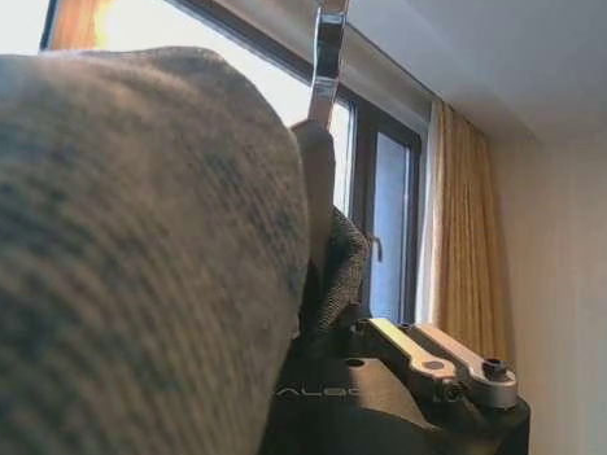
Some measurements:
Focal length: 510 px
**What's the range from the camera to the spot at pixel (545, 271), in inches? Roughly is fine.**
Around 104 inches

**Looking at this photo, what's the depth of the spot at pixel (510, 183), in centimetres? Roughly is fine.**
Around 284 centimetres

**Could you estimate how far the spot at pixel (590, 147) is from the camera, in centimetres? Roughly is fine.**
Around 263 centimetres

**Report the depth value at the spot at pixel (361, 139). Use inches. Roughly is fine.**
Around 99 inches

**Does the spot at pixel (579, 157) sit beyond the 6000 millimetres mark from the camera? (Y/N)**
N

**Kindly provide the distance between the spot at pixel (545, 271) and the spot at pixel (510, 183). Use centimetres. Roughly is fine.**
Around 51 centimetres

